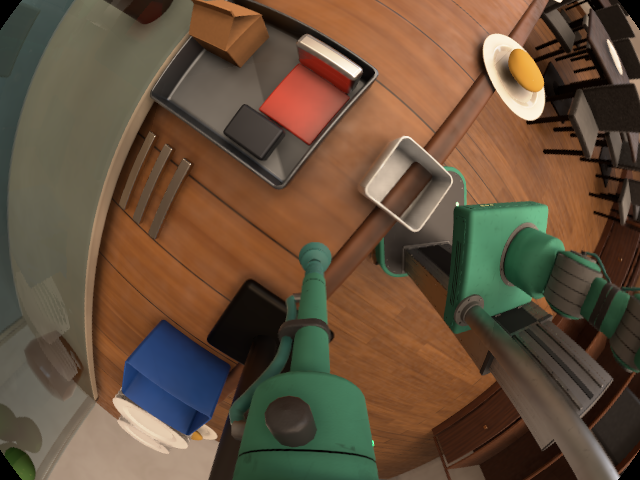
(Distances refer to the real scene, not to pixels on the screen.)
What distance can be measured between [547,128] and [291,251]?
2.251m

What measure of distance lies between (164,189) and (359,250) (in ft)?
1.074

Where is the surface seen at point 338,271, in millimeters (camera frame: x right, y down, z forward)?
(28, 47, 342)

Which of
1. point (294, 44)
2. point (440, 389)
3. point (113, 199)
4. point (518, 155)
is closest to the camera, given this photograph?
point (294, 44)

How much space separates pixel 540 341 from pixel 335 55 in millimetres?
706

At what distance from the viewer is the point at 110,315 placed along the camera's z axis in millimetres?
392

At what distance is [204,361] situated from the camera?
375 millimetres

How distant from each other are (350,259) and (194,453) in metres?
3.628

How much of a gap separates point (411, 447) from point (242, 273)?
12.852 ft

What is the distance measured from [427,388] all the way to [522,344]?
1.955 metres

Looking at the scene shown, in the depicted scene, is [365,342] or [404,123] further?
[365,342]

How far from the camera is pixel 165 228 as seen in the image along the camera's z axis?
331 millimetres

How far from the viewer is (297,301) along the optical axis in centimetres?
15.5

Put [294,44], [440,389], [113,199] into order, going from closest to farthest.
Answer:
1. [294,44]
2. [113,199]
3. [440,389]

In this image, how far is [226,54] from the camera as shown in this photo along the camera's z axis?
0.702 feet

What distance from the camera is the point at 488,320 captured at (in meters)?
0.380

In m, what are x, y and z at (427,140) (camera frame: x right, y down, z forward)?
(0.159, -0.148, 0.295)

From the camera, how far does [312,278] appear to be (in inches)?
6.51

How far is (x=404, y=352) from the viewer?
1.602 metres

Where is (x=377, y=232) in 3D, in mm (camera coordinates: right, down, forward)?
(83, -11, 325)

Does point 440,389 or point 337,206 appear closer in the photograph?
point 337,206

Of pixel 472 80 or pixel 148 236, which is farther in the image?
pixel 148 236

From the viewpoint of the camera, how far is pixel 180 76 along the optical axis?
9.81 inches
